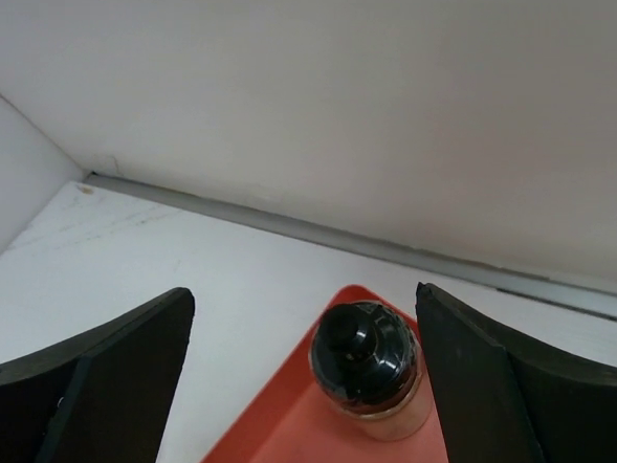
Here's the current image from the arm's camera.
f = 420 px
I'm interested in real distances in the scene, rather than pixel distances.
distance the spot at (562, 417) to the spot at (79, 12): 0.41 m
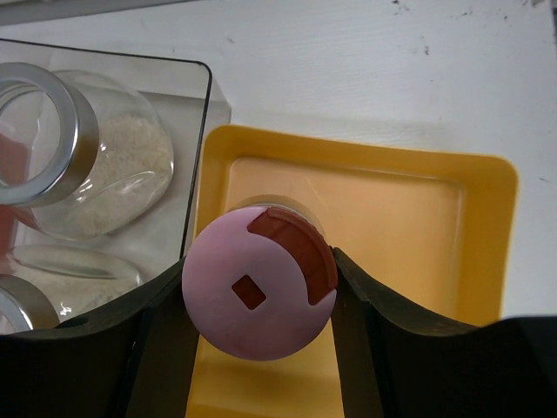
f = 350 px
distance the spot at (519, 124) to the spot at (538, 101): 0.02 m
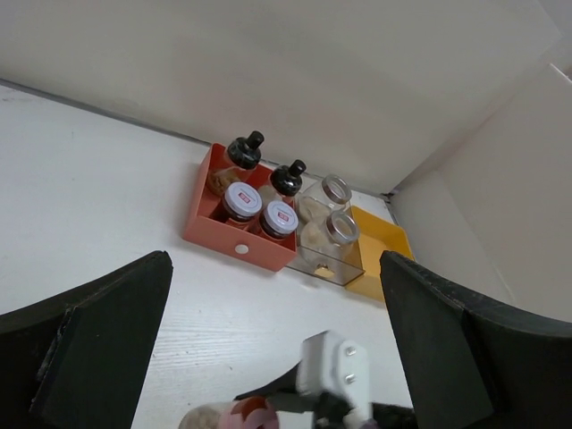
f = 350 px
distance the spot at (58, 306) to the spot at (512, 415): 0.11 m
